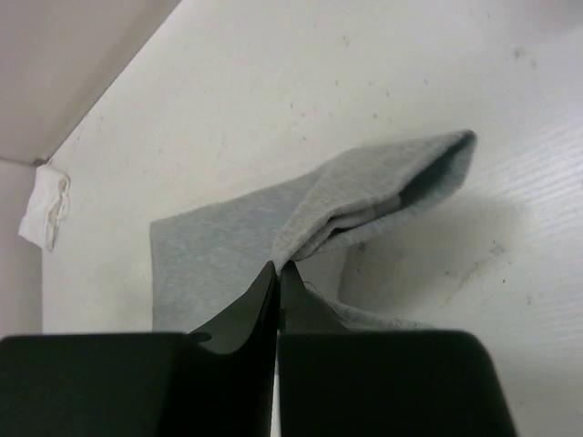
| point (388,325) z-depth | 249 mm. |
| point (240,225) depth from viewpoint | 374 mm. |
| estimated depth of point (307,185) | 327 mm. |
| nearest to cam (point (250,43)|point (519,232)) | Point (519,232). |
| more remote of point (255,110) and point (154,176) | Point (154,176). |
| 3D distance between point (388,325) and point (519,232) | 103 mm. |
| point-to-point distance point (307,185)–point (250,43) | 193 mm. |
